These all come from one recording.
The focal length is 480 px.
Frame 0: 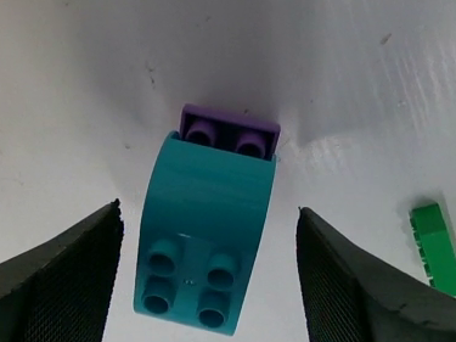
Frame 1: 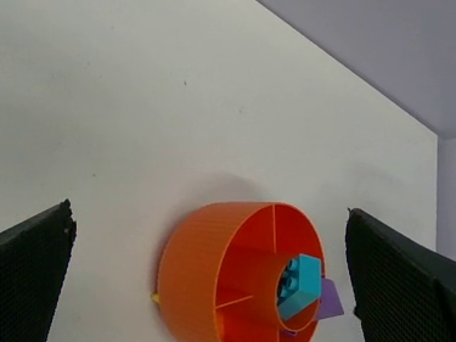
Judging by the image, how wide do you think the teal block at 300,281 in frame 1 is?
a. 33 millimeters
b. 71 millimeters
a
